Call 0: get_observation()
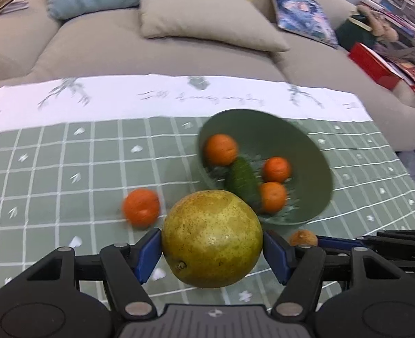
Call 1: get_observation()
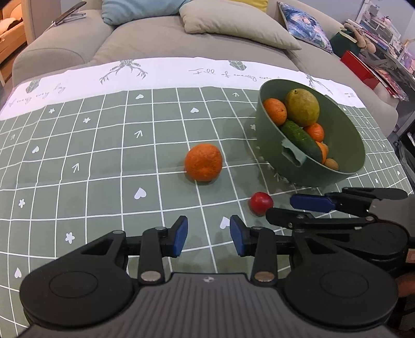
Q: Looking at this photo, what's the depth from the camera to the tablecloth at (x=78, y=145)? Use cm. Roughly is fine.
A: 24 centimeters
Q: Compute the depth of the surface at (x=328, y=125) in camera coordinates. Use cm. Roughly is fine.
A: 31 centimeters
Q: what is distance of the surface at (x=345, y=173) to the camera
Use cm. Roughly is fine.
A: 19 centimeters
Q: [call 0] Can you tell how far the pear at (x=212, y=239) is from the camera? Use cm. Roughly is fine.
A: 12 centimeters
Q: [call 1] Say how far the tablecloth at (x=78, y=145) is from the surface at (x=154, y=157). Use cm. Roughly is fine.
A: 13 centimeters
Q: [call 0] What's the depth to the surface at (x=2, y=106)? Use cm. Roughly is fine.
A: 39 centimeters
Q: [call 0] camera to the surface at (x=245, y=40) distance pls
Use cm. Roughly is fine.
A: 69 centimeters
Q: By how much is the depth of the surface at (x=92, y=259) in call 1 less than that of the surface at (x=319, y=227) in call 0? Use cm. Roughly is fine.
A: 30 centimeters
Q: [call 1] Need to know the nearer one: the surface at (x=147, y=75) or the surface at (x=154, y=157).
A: the surface at (x=154, y=157)
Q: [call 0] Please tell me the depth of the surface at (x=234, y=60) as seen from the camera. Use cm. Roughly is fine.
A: 67 centimeters
